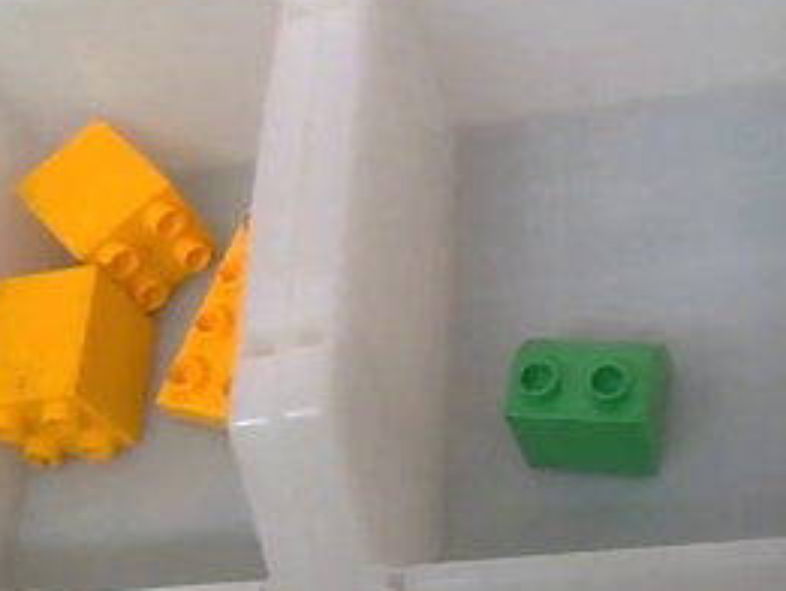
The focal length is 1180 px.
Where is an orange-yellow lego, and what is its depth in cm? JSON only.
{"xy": [58, 366], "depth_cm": 29.3}
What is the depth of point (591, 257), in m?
0.311
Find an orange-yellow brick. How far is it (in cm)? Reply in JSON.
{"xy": [100, 197], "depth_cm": 31.5}
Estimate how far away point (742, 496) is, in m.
0.275
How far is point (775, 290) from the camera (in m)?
0.296
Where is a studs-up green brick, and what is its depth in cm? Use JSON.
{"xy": [582, 396], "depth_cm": 26.1}
